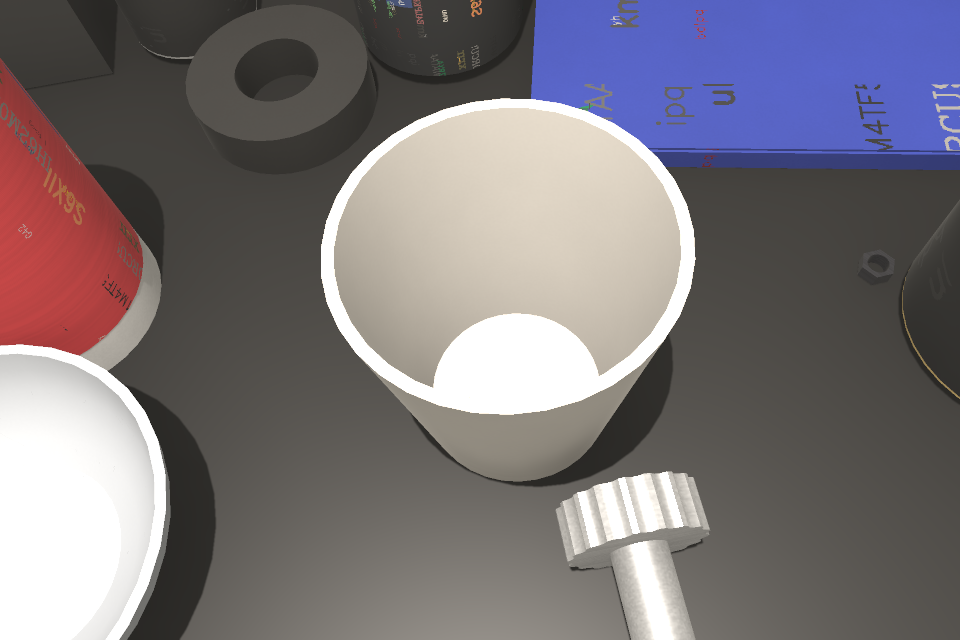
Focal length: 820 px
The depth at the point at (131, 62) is 0.34 meters.
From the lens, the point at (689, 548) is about 0.23 meters away.
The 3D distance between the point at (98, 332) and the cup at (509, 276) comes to 0.13 meters.
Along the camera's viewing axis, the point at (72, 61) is 0.33 meters out.
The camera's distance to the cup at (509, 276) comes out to 0.25 meters.
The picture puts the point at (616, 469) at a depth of 0.25 meters.
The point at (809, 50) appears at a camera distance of 0.31 meters.
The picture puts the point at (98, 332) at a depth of 0.26 meters.
